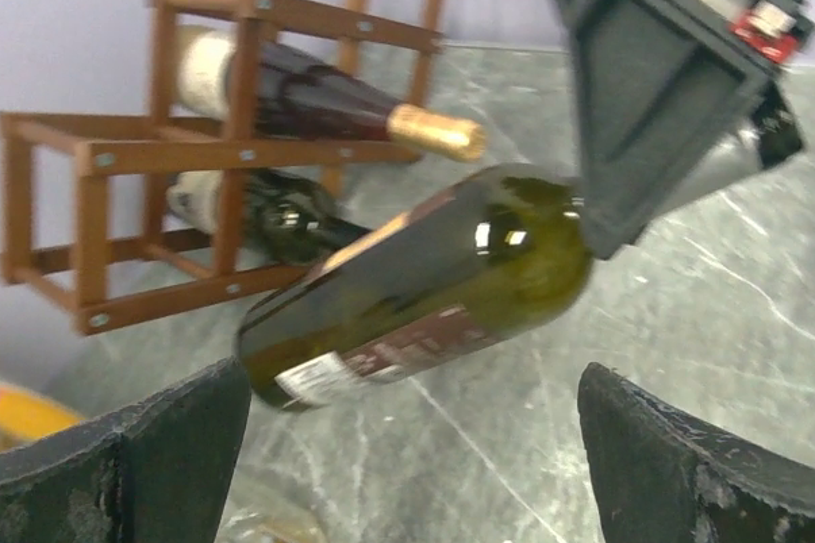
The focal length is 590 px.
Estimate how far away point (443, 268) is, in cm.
24.0
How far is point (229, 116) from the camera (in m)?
0.418
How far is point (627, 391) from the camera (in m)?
0.120
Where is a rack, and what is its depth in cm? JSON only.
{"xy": [152, 145], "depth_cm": 36.7}
